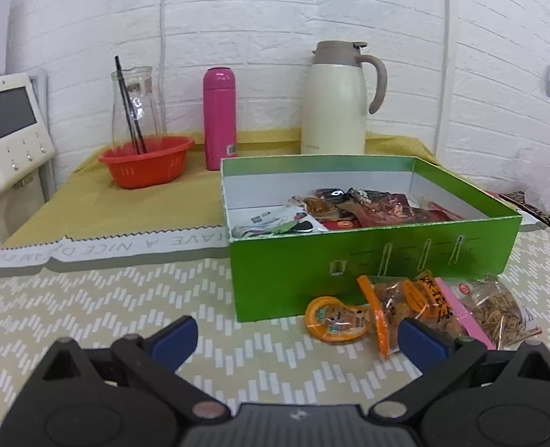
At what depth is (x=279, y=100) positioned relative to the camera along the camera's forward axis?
2.086 ft

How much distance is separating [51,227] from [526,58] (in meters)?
1.260

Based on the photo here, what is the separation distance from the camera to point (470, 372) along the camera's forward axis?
2.60 inches

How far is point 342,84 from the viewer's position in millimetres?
528

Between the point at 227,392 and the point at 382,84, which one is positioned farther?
the point at 382,84

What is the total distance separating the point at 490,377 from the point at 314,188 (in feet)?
1.160

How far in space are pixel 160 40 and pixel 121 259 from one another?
1.611ft

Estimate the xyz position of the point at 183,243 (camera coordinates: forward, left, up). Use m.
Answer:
(0.326, 0.099, -0.021)

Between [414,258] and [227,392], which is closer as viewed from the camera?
[227,392]

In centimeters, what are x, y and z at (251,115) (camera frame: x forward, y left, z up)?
(64.2, 5.3, 23.3)

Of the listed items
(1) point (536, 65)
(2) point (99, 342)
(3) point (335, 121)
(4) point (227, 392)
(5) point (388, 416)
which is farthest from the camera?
(1) point (536, 65)

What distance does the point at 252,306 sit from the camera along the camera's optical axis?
0.214 m

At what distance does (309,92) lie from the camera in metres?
0.565

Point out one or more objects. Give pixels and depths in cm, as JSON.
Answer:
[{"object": "cream thermos jug", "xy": [339, 100], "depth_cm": 53.9}, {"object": "open green box", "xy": [375, 266], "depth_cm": 21.8}, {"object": "pink flask", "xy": [219, 117], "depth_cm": 55.1}, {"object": "red basket", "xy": [146, 163], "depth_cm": 47.2}, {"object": "orange-labelled snack bag", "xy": [411, 304], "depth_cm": 18.0}]

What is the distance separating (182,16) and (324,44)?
0.304 metres

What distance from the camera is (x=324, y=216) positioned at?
31.5cm

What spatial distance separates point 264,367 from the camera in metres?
0.182

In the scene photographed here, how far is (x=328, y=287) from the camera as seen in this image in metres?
0.218
